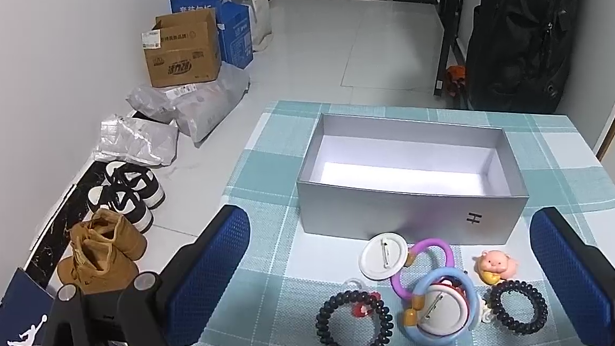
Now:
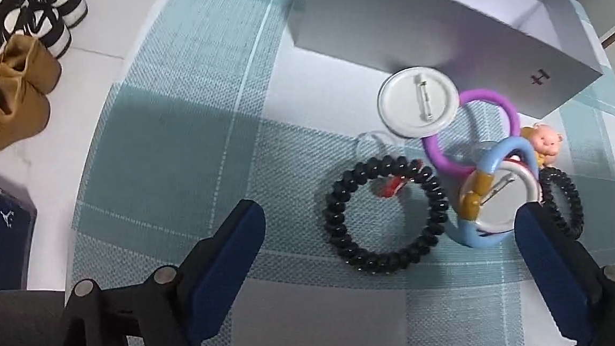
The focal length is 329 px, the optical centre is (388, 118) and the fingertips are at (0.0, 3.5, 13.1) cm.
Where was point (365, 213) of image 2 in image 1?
[346, 326]
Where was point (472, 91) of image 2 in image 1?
[423, 241]
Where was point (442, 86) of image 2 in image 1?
[397, 243]
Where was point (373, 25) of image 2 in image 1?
[345, 214]
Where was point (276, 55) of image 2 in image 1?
[293, 239]
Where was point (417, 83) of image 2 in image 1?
[382, 244]
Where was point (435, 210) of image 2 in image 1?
[383, 321]
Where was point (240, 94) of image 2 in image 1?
[271, 263]
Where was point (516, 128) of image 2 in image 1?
[450, 260]
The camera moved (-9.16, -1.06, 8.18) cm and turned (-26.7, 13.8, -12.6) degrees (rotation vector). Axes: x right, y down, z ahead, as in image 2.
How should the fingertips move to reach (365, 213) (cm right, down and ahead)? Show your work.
Same point in image 1: (346, 326)
Lens distortion: too large to triangulate
Estimated depth ≈ 14.4 cm
Right of the camera = (x - centre x) * depth / focal length = (365 - 388) * 14.4 / 329 = -1.0 cm
Down from the camera = (y - centre y) * depth / focal length = (213 - 118) * 14.4 / 329 = 4.2 cm
Offset = (right, down, depth) - fingertips = (-1.0, 4.2, 14.4) - (0.0, 3.5, 13.1) = (-1.0, 0.7, 1.3) cm
Is that point where the fingertips would close? maybe
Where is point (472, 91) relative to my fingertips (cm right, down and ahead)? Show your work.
Same point in image 1: (423, 241)
Lens distortion: small
Without the rotation = (423, 241) rotated by (26.7, -13.8, 12.6) degrees = (333, 79)
Shift in x = 333 - 472 = -139 px
Pixels from centre = 333 - 388 = -55 px
Depth = (focal length * move right - pixels from centre * move ahead) / shift = (329 * (-9.16) - (-55) * 8.18) / (-139) = (-3013.64 - (-449.9)) / (-139) = -2563.74 / (-139) = 18.4 cm
Right of the camera = (x - centre x) * depth / focal length = (472 - 388) * 18.4 / 329 = 4.7 cm
Down from the camera = (y - centre y) * depth / focal length = (91 - 118) * 18.4 / 329 = -1.5 cm
Offset = (right, down, depth) - fingertips = (4.7, -1.5, 18.4) - (0.0, 3.5, 13.1) = (4.7, -5.0, 5.3) cm
Is that point where the fingertips would close? no
